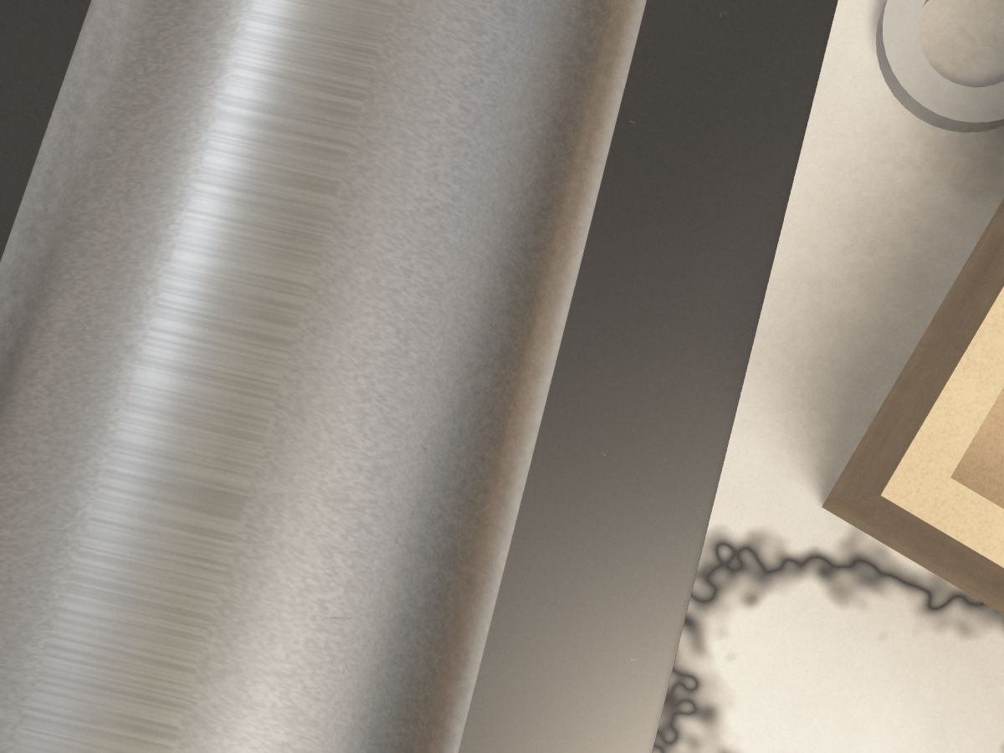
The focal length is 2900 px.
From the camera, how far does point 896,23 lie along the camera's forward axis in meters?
0.795

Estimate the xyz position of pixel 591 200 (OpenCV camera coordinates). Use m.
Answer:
(0.013, -0.025, 0.404)

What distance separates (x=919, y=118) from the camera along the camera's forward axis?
811 mm

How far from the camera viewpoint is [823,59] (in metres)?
0.814

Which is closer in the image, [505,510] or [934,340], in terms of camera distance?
[505,510]

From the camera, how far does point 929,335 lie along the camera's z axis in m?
0.779

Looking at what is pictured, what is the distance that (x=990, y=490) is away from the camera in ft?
2.633

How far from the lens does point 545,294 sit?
1.267ft

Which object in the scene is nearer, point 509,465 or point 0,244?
point 509,465

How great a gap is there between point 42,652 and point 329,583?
0.035 meters

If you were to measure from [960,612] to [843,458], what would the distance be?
0.053 meters

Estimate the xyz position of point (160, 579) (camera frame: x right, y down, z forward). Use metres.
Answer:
(-0.040, 0.024, 0.340)

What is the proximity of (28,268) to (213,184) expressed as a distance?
0.028 m

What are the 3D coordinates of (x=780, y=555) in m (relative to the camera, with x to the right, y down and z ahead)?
(0.077, 0.050, 0.806)

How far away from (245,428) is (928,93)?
1.561 feet

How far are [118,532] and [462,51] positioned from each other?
81 millimetres

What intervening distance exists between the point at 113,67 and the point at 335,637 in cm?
8.6

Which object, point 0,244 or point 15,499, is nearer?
point 15,499

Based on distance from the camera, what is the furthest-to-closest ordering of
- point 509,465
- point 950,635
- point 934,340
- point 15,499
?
point 950,635
point 934,340
point 509,465
point 15,499

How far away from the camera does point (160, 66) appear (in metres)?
0.376

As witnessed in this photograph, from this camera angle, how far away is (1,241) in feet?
2.692

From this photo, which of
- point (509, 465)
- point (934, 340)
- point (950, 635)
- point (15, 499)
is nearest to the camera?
point (15, 499)

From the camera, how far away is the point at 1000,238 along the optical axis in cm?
73.3
